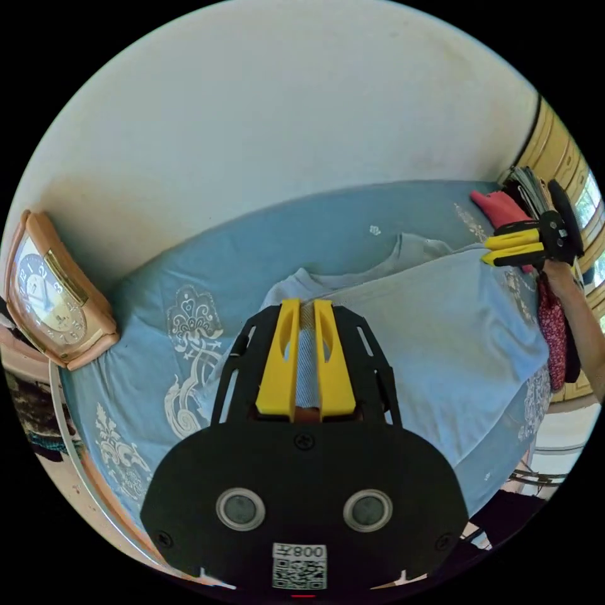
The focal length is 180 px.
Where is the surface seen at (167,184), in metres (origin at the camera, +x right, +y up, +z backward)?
(-0.255, 0.229, -0.220)

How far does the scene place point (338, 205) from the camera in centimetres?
36.9

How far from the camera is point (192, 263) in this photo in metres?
0.32

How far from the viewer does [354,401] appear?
64 millimetres

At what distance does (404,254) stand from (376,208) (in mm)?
145

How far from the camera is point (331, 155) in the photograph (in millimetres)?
313

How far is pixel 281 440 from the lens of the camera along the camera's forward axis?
0.05 m

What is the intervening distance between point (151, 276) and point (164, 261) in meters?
0.04

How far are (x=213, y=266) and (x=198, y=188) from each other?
167mm

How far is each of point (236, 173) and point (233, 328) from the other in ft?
0.98

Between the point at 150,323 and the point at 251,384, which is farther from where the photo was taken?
the point at 150,323

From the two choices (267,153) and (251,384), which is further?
(267,153)

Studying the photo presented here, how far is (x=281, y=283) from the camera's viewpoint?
287 mm

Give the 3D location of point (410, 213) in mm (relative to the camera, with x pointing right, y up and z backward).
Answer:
(275, 244, -371)

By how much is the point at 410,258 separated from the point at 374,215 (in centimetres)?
13.4

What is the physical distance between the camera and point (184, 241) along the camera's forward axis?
0.34 m

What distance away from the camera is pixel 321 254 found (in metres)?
0.32

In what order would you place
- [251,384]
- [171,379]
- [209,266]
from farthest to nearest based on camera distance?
[209,266] > [171,379] > [251,384]

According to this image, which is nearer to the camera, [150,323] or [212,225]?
[150,323]

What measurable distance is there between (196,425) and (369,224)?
1.724 ft

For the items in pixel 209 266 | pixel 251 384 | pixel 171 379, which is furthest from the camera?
pixel 209 266

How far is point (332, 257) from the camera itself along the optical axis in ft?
1.05

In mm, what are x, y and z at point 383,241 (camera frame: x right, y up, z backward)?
(167, 141, -336)
